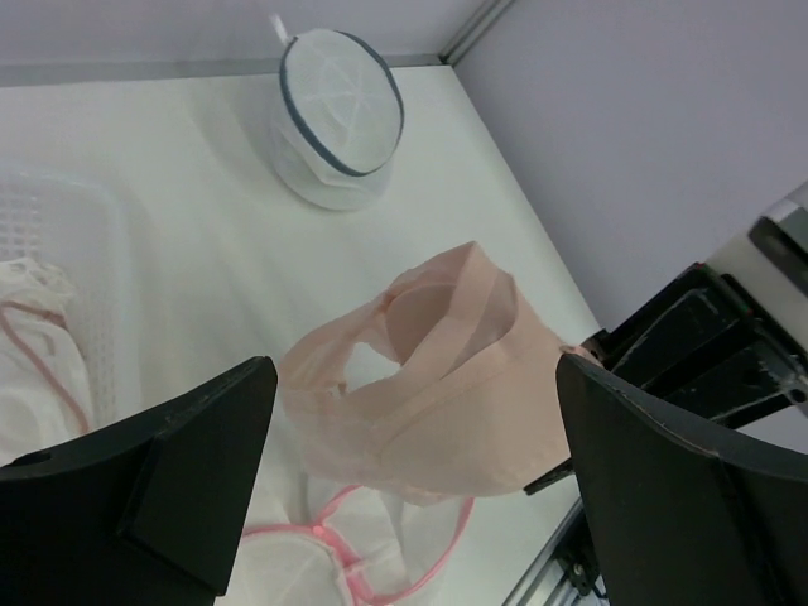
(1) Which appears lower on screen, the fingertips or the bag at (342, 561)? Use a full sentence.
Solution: In the 2D image, the bag at (342, 561) appears lower than the fingertips.
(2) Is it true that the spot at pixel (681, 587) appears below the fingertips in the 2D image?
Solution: Yes.
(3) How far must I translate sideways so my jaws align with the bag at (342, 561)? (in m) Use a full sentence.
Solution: Lining my fingers up with the bag at (342, 561) takes a sideways move of 0.063m to the left.
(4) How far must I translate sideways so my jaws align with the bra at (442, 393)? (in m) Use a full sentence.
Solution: Lining my fingers up with the bra at (442, 393) takes a sideways move of 0.013m to the right.
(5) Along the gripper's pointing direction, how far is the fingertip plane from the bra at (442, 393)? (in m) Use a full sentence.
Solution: For the fingertips to be even with the bra at (442, 393), the arm must advance 0.027m.
